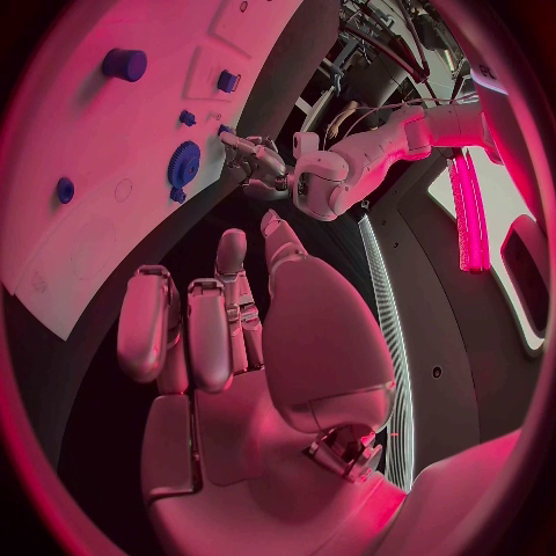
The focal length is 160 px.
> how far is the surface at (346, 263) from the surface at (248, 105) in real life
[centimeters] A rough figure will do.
159cm
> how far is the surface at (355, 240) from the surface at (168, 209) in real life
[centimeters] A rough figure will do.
236cm
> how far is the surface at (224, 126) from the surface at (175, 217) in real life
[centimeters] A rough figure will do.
17cm
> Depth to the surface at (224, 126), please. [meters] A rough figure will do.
0.22m
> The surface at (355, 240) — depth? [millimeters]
2096mm
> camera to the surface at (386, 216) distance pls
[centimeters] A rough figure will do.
207cm
